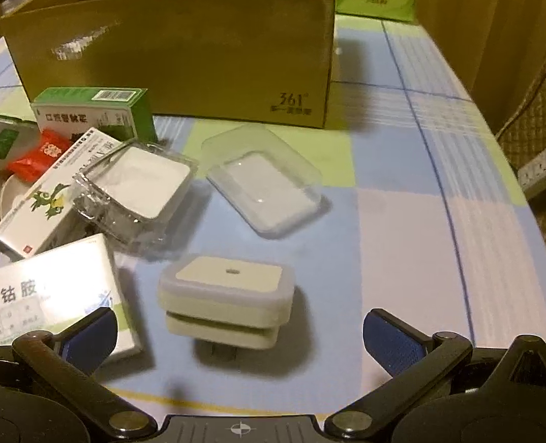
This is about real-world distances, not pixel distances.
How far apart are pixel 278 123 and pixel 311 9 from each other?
0.391 ft

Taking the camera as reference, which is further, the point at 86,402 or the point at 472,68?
the point at 472,68

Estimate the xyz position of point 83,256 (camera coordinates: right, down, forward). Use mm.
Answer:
(-107, 20, 196)

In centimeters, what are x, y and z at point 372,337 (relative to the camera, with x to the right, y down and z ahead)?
(3.6, 4.1, 12.8)

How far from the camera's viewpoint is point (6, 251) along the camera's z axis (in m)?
0.22

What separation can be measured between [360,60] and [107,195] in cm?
36.3

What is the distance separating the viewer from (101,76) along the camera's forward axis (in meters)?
0.33

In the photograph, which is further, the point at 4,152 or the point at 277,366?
the point at 4,152

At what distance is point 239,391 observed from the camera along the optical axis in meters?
0.19

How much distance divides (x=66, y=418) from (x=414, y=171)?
0.31m

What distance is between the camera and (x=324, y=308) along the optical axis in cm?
22.4

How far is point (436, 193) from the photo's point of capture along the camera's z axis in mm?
292

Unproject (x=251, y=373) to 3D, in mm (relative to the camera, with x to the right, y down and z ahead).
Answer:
(-10, 83, 196)

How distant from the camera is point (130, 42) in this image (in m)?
0.29

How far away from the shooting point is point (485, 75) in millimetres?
822

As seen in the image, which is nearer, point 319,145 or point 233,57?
point 233,57

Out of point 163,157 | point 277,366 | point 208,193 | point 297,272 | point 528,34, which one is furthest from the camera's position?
point 528,34

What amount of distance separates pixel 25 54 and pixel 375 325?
405 mm

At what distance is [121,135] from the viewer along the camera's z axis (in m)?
0.30

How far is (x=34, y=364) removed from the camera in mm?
68

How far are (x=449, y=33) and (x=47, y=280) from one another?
92.4cm

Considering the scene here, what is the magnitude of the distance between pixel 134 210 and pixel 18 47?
260 mm

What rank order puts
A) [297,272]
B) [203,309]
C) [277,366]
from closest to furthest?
1. [203,309]
2. [277,366]
3. [297,272]
